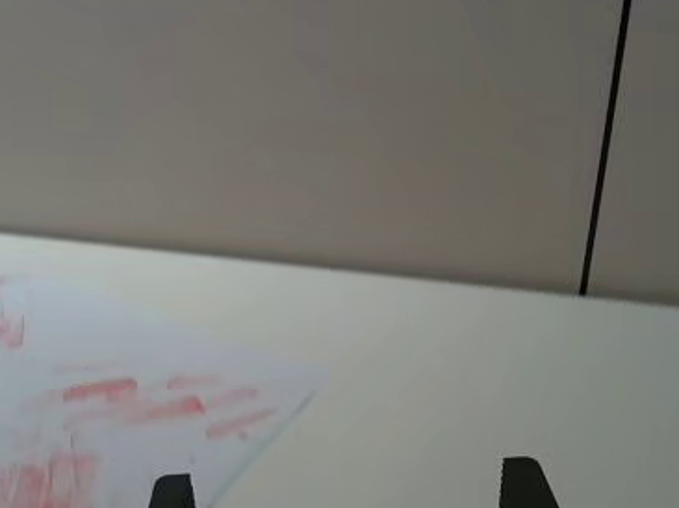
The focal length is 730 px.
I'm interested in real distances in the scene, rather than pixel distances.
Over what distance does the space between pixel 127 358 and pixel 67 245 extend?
0.173 meters

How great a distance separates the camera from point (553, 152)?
0.459 meters

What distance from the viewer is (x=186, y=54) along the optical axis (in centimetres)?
49.5

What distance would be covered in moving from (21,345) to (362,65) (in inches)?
11.21

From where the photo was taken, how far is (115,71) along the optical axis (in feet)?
1.693

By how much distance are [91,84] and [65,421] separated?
25.0 cm

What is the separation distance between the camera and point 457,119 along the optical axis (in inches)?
18.36

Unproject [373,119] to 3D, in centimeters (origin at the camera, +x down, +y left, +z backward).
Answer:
(-8.7, -2.2, -48.2)

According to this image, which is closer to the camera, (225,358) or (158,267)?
(225,358)

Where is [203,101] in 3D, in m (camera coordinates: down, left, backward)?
(-0.105, 0.094, -0.510)

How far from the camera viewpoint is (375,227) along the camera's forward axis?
525mm

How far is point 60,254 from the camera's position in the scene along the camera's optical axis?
577 millimetres

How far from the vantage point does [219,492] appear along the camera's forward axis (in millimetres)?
356

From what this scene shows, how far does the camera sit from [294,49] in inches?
18.59

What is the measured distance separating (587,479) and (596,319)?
0.145 metres

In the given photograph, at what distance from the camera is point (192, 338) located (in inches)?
18.59

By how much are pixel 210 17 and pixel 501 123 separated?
0.197 m

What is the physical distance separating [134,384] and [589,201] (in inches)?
12.01

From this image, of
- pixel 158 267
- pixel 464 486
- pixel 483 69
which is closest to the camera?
pixel 464 486

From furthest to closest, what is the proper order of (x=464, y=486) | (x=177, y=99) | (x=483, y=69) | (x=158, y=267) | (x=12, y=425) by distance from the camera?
(x=158, y=267) > (x=177, y=99) > (x=483, y=69) > (x=12, y=425) > (x=464, y=486)

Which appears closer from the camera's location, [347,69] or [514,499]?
[514,499]

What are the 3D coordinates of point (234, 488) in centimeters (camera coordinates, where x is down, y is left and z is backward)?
(11.7, 5.2, -35.7)
